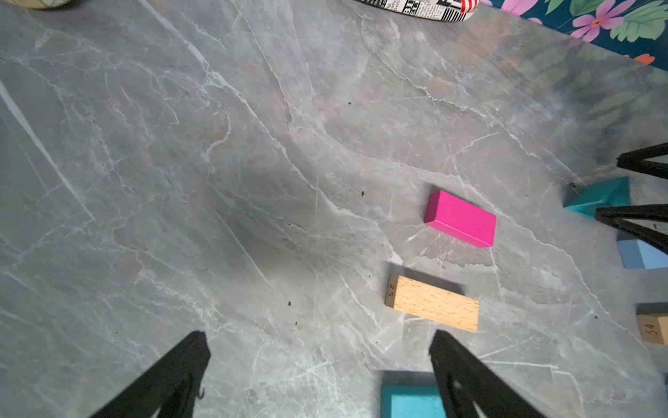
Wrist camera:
if the hand moves 100 mm straight ahead, does it still fall short of the tan block at (x=434, y=303)
(Y/N)
N
How far left or right should I steer the arm to line up with the tan block at (x=434, y=303) (millimetres)? Roughly is fine.
87 mm to the right
